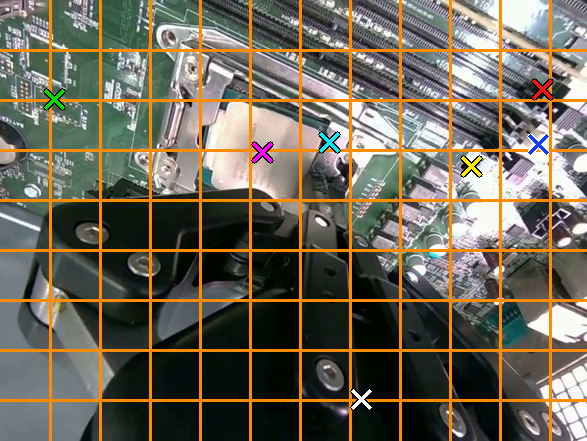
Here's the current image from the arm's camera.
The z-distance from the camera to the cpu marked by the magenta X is 14.8 centimeters.
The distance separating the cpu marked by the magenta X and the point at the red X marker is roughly 10.3 centimeters.
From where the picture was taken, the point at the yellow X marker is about 15.0 centimeters away.
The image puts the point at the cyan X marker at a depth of 14.4 centimeters.
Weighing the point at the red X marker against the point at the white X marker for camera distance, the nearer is the point at the white X marker.
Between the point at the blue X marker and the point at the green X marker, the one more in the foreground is the point at the blue X marker.
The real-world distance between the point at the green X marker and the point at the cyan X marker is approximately 11.9 centimeters.
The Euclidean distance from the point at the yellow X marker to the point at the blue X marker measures 2.9 centimeters.
